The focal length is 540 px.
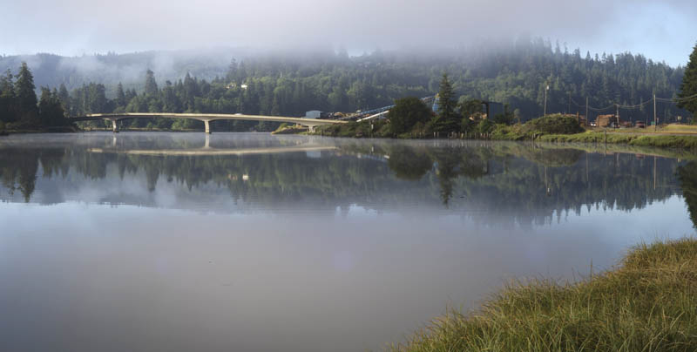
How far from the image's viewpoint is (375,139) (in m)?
77.9

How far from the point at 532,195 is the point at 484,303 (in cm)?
1006

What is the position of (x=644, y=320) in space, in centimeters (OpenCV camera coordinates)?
(244, 119, 443)

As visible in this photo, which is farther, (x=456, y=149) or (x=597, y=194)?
(x=456, y=149)

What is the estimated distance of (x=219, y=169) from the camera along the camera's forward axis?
23.3 meters

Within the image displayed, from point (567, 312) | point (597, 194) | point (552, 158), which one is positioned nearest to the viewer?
point (567, 312)

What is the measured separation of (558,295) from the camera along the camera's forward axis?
17.9ft

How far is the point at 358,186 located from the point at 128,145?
4181cm

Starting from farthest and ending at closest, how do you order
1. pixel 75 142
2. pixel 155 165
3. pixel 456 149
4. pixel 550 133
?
pixel 550 133, pixel 75 142, pixel 456 149, pixel 155 165

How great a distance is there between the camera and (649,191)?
55.3ft

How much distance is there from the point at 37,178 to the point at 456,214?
1536cm

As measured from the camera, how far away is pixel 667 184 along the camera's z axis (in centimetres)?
1855

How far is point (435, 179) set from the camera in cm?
1928

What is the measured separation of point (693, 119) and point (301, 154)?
50.0 m

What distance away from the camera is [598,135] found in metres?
63.0

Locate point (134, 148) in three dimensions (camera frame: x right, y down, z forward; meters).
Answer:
(-17.64, -2.26, 44.25)

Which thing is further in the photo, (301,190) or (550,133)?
(550,133)

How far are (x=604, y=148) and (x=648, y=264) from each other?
42.0 m

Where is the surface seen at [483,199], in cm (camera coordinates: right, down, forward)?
(361, 62, 1439)

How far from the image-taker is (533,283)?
6.31 m

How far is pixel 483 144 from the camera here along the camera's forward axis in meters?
58.1

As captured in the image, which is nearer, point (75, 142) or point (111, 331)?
point (111, 331)

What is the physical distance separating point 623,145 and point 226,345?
54.4 metres
